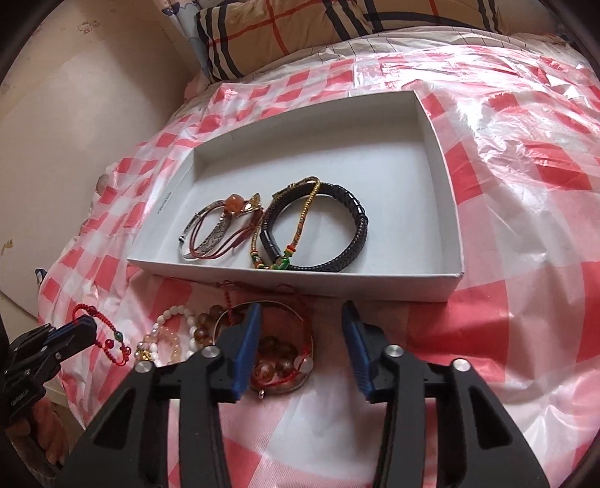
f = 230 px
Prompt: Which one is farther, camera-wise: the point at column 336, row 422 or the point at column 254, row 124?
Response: Checking the point at column 336, row 422 against the point at column 254, row 124, the farther from the camera turns out to be the point at column 254, row 124.

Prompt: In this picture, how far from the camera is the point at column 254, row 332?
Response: Measured from the camera, the point at column 254, row 332 is 10.2 centimeters away.

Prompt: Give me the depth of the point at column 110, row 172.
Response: The depth of the point at column 110, row 172 is 49.7 centimeters.

